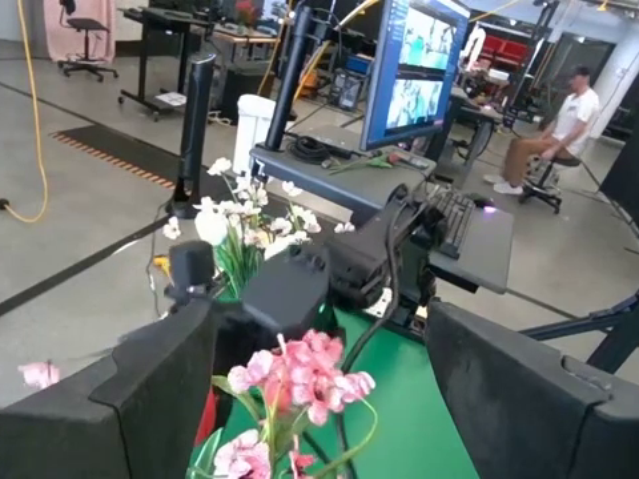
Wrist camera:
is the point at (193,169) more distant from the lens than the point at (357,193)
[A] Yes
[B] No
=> [A] Yes
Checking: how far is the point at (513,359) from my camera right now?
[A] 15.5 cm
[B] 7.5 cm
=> [B] 7.5 cm
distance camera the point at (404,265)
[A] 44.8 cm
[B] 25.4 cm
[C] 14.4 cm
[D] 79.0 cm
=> [D] 79.0 cm
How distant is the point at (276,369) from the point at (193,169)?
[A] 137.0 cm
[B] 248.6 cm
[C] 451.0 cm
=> [B] 248.6 cm
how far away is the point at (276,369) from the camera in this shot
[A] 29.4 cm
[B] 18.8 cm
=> [A] 29.4 cm
